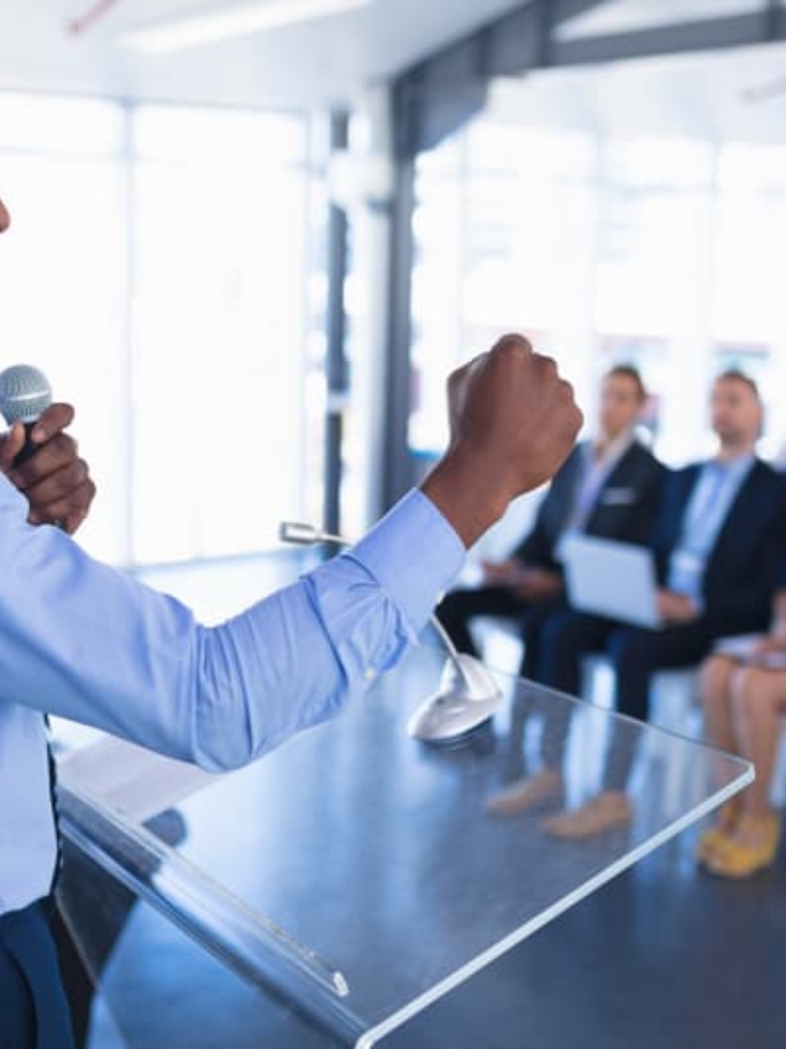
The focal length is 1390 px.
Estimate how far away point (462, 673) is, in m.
1.640
